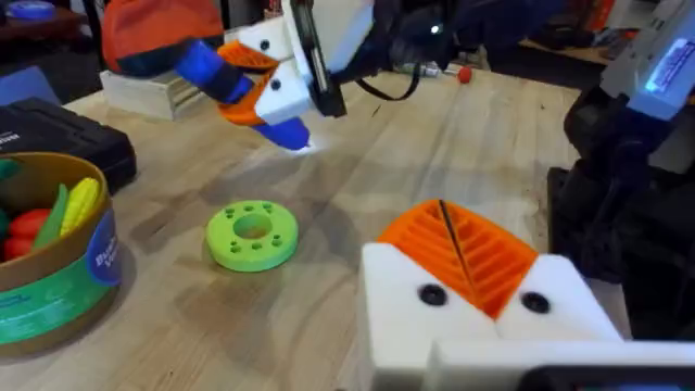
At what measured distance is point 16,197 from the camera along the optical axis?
32.0 centimetres

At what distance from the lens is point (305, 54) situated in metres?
0.342

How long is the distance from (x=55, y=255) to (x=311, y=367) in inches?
7.43

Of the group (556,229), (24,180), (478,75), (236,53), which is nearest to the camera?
(24,180)

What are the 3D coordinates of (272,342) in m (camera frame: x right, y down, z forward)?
(-0.057, 0.113, 0.313)

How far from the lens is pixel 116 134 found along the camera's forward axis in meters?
0.425

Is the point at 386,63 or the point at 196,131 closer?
the point at 386,63

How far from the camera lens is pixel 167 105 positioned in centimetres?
57.5

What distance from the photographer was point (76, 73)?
2716mm

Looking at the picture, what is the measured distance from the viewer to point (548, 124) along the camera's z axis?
0.698m

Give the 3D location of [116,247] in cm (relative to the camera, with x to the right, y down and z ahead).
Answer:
(-18.2, 3.8, 31.7)

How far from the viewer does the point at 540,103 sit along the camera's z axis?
76.9cm

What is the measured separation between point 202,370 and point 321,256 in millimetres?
148

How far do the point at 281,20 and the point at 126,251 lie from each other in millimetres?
260

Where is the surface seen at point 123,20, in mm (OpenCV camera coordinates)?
(-298, -242, 533)

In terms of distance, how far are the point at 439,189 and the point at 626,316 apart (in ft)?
0.758

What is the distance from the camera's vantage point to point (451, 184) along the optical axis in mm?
518

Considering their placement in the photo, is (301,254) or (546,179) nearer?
(301,254)

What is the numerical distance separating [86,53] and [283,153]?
330.4 centimetres

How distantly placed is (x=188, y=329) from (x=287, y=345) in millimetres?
81

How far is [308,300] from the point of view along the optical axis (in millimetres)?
349

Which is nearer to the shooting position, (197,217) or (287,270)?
(287,270)

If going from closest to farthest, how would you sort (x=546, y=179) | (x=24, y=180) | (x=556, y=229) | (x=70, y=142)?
(x=24, y=180), (x=70, y=142), (x=556, y=229), (x=546, y=179)
